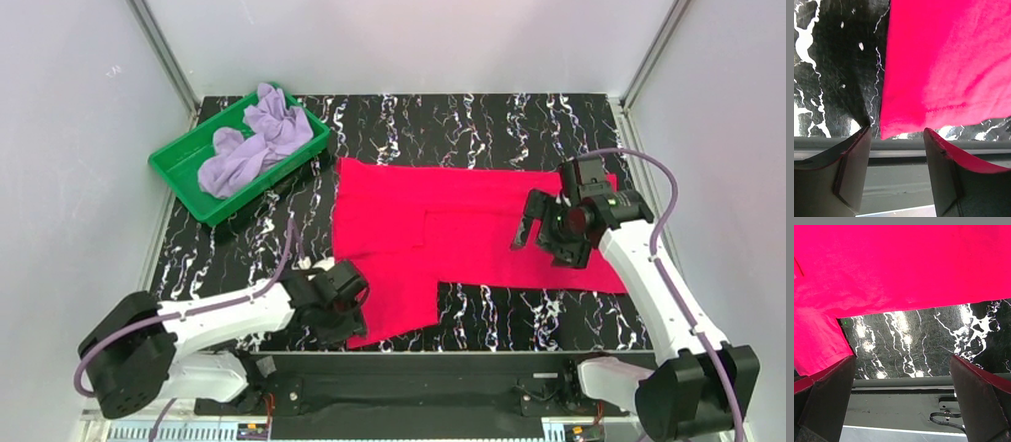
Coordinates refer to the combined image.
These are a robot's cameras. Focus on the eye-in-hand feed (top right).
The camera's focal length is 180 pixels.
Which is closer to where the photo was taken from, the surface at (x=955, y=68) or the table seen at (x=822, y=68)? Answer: the table seen at (x=822, y=68)
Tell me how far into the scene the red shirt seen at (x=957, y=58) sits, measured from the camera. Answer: 126 mm
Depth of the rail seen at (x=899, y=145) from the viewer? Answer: 177 mm
